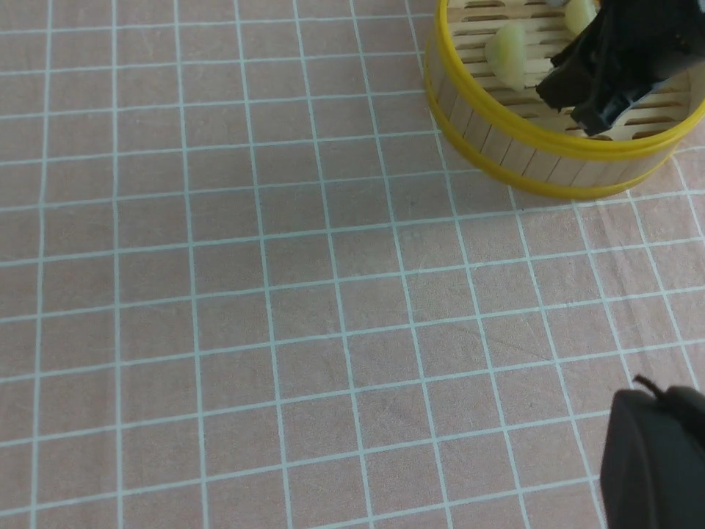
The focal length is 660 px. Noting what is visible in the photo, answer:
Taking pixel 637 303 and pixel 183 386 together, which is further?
pixel 637 303

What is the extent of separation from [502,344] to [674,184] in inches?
8.60

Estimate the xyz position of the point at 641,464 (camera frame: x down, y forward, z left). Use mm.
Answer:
(28, 90, -40)

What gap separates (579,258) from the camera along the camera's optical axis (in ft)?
1.66

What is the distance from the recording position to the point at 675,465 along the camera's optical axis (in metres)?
0.08

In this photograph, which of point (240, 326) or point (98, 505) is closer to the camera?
point (98, 505)

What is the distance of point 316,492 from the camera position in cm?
41.8

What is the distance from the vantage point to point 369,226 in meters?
0.50

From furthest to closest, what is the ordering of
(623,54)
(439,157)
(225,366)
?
(439,157)
(225,366)
(623,54)

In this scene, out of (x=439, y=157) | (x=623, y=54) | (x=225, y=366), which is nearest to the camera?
(x=623, y=54)

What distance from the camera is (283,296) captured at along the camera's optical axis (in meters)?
0.47

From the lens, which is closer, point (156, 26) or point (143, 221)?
point (143, 221)

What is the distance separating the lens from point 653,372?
0.47 m

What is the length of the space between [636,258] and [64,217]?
426 millimetres

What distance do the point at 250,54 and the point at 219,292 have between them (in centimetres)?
21.4

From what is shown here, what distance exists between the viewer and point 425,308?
1.566ft

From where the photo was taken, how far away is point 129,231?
483 millimetres

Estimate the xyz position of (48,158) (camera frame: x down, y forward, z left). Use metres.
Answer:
(-0.077, 0.502, 0.220)

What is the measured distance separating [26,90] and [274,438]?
12.88 inches

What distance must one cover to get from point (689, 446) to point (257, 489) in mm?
362

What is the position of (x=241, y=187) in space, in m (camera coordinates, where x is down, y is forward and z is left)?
(-0.058, 0.505, 0.082)

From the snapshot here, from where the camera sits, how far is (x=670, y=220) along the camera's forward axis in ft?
1.73

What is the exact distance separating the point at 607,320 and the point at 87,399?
36.4 centimetres
